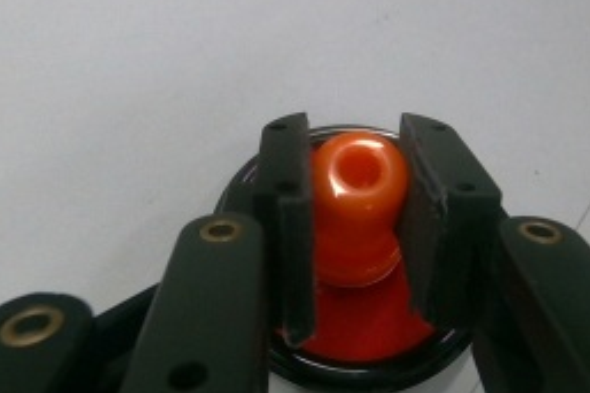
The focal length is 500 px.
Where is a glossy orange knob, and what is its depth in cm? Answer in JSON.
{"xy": [356, 162], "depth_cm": 10.2}
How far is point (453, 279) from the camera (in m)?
0.085
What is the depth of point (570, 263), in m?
0.069
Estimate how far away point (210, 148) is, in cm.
14.1
